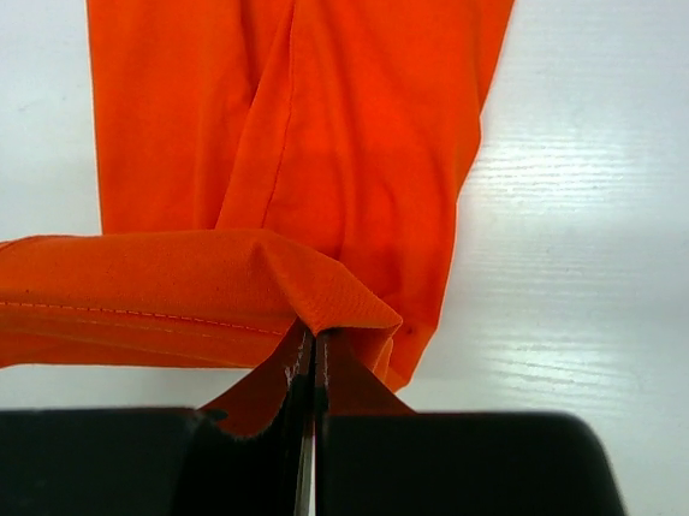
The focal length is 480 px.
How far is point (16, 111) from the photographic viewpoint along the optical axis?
270 millimetres

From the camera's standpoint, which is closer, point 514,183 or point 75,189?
point 514,183

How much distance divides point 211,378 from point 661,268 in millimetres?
244

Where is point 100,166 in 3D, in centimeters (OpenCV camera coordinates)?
(-13.7, -5.1, 26.4)

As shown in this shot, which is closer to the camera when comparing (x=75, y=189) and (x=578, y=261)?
(x=578, y=261)

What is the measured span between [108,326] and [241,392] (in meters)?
0.080

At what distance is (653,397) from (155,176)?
285 mm

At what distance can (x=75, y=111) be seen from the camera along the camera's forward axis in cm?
26.5

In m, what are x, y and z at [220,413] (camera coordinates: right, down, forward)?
(-0.020, 0.025, 0.075)

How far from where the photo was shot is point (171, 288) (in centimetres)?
13.8

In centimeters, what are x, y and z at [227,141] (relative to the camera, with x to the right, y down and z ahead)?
(-6.1, -6.1, 24.9)

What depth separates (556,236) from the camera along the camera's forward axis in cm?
24.0

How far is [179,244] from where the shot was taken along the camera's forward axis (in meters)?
0.145

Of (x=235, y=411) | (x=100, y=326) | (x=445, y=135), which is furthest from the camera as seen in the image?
(x=445, y=135)

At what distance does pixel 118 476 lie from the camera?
31 mm

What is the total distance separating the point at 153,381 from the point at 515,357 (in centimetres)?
20.4

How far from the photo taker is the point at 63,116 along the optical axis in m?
0.267

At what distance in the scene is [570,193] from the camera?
0.777 ft

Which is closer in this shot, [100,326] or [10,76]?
[100,326]

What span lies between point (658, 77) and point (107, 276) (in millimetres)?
253

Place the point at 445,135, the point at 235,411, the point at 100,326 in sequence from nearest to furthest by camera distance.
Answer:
the point at 235,411
the point at 100,326
the point at 445,135

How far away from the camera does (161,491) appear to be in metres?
0.030

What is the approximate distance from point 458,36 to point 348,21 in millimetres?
54
